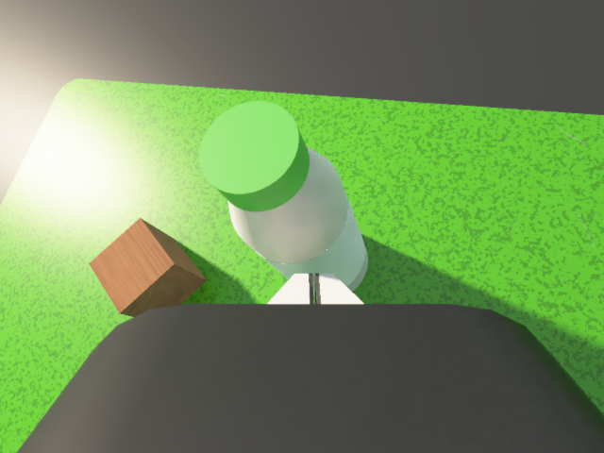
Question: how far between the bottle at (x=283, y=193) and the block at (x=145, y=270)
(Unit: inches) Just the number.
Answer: 4.8

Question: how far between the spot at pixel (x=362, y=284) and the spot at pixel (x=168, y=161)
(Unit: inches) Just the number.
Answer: 6.0

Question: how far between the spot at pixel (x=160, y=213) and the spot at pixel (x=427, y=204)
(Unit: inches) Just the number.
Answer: 6.3

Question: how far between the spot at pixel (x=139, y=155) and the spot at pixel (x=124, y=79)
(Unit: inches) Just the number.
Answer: 2.9

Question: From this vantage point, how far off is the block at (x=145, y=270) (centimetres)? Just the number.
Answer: 21.3

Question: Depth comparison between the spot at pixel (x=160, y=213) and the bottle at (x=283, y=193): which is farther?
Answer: spot at pixel (x=160, y=213)

